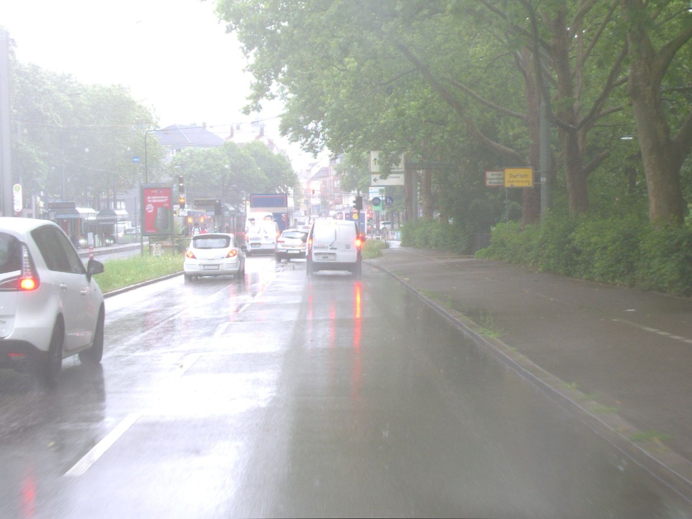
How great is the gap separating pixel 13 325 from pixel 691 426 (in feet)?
19.9

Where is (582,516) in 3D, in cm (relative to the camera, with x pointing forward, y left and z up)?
(821, -131, -141)

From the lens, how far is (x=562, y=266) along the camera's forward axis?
41.5 metres

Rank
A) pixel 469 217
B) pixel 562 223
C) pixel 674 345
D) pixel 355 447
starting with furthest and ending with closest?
pixel 469 217 → pixel 562 223 → pixel 674 345 → pixel 355 447

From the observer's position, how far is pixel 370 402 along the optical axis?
78.7 metres

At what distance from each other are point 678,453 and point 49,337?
615cm

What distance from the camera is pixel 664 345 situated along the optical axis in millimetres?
17637

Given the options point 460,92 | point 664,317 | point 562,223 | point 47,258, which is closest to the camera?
point 47,258

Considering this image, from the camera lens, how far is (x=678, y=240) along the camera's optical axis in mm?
27659

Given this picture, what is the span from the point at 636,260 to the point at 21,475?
67.7ft

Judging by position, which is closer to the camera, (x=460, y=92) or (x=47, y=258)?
(x=47, y=258)

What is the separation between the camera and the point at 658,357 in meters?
16.5

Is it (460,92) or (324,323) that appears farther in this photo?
(460,92)

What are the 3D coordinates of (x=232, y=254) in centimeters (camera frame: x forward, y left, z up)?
(4410, 336, 14)

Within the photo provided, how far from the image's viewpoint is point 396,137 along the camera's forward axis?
219 ft

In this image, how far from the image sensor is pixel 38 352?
43.5 feet

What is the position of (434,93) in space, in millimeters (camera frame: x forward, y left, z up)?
(58507, -3469, 6518)

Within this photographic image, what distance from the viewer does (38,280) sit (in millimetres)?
13402

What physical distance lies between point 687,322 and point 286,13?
828 inches

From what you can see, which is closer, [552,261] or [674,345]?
[674,345]

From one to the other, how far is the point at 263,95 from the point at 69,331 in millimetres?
36953

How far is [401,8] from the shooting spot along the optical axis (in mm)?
35266

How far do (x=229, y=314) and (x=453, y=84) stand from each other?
1328 cm
